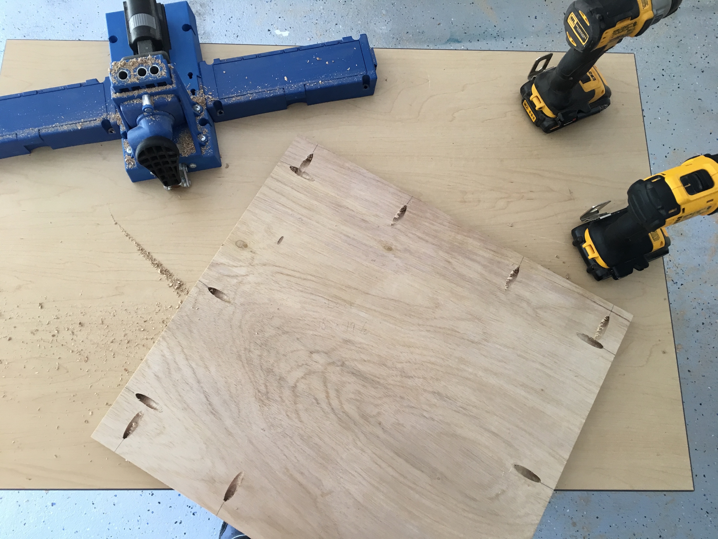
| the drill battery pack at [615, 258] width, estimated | 3.1 inches |
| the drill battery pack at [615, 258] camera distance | 23.6 inches |
